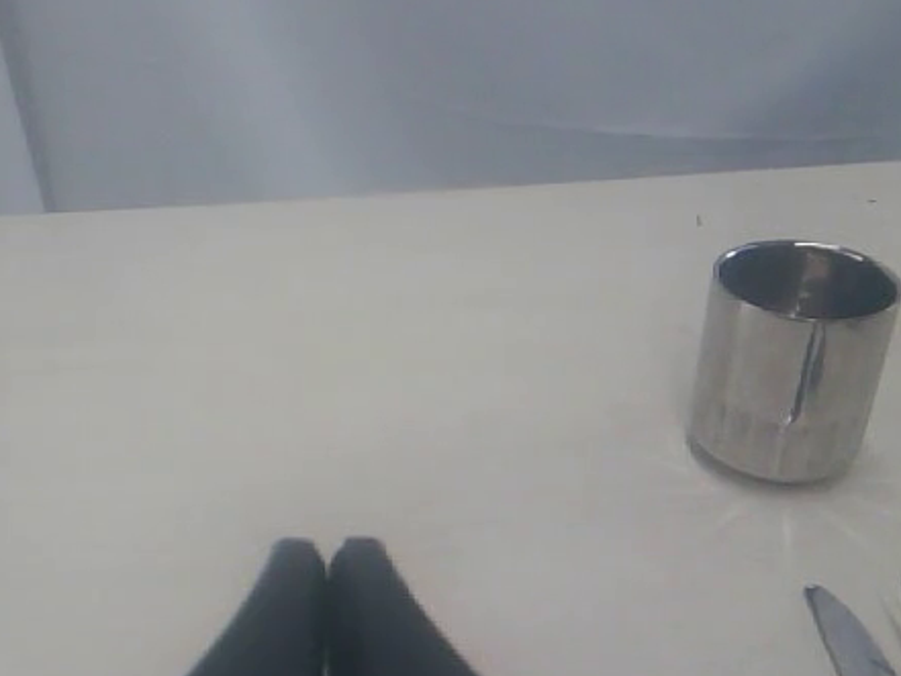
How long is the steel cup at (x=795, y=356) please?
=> 4.0 inches end to end.
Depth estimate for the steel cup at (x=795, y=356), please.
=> It's 14.8 inches away.
